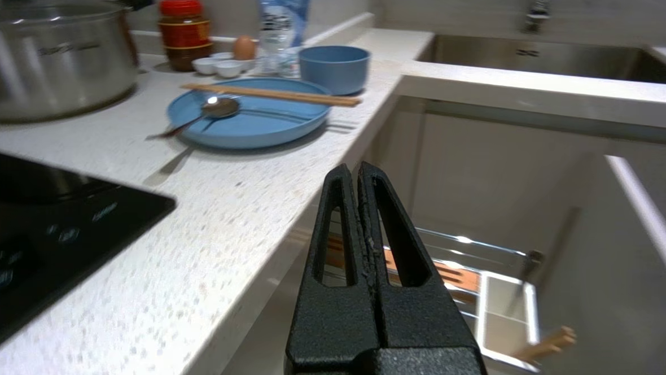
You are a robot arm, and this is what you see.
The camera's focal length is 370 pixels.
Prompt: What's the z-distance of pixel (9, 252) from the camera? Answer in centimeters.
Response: 26.8 cm

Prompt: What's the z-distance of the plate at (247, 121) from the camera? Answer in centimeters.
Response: 48.0 cm

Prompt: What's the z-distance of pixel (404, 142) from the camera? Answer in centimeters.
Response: 75.5 cm

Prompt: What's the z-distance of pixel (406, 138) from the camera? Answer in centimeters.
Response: 75.0 cm

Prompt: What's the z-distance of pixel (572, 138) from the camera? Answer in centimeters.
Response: 63.5 cm

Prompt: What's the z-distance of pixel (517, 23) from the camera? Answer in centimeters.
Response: 110.7 cm

